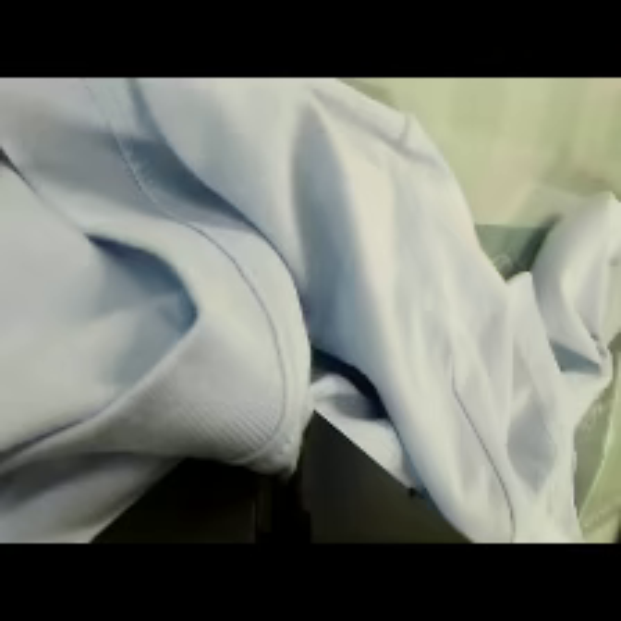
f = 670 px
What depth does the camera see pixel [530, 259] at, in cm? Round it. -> It's about 36 centimetres away.
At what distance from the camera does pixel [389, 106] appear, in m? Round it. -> Depth: 0.25 metres.
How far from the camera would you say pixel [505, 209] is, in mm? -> About 326 millimetres from the camera.
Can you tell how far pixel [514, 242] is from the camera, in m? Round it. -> It's roughly 0.34 metres from the lens.
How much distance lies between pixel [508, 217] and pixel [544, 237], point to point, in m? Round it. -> Around 0.04 metres.
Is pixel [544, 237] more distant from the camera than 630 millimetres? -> No.
